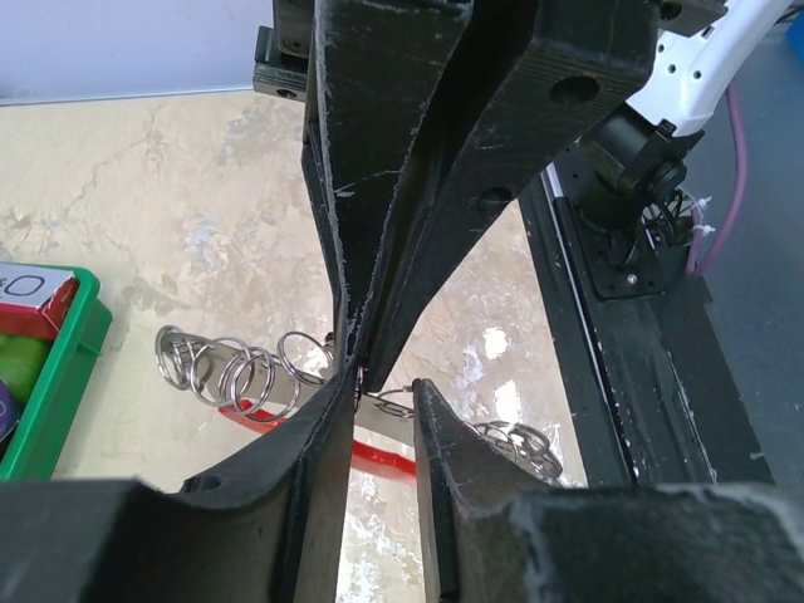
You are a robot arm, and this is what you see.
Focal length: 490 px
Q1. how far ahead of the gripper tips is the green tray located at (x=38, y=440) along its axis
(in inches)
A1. 3.7 inches

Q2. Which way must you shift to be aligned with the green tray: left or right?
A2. Left

